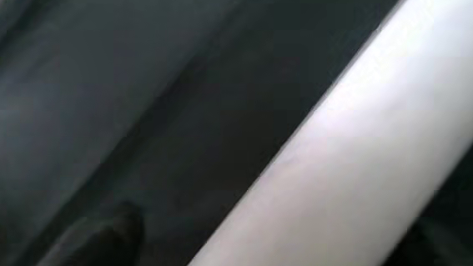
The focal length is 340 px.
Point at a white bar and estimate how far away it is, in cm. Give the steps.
Position in the image: (313, 211)
Opposite edges: (275, 158), (391, 251)
Size in pixels = sqrt((391 - 275)^2 + (251 - 158)^2) = 149 px
Actual size: about 3.1 cm
Distance from the camera = focal length * actual size / size in pixels = 340 * 3.1 / 149 = 7.1 cm
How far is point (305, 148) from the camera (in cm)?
7.5
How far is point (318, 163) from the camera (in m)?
0.072
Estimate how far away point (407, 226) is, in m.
0.071
